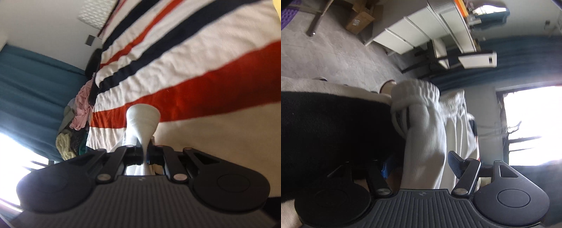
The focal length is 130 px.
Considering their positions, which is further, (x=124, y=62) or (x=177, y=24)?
(x=124, y=62)

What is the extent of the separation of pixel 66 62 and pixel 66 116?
0.944m

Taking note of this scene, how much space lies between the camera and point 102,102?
687mm

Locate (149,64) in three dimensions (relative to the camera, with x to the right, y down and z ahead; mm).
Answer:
(21, -151, 416)

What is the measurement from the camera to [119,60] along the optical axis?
673mm

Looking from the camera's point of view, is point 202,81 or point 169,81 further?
point 169,81

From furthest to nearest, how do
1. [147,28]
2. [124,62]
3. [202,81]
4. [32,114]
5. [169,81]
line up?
[32,114] → [124,62] → [147,28] → [169,81] → [202,81]

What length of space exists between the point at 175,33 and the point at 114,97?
1.238 feet

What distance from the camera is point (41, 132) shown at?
4.496 ft

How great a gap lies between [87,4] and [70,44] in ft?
2.489

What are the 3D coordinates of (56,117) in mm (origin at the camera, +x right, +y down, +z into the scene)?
(-1217, 104, 1562)

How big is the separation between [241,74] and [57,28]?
1.786 metres

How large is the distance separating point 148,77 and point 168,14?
25.7cm

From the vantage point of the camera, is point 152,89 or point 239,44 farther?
point 152,89

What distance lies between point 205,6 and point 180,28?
104 mm

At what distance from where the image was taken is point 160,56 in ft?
1.209

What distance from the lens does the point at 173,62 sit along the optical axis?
311 mm

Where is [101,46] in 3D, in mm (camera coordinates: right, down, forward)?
(-533, -805, 1473)

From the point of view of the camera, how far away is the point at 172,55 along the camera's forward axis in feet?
1.055

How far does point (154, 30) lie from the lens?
0.440 metres

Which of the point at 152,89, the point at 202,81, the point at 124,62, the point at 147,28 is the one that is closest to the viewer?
the point at 202,81

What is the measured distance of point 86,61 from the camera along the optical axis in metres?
1.766

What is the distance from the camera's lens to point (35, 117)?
1.368 m
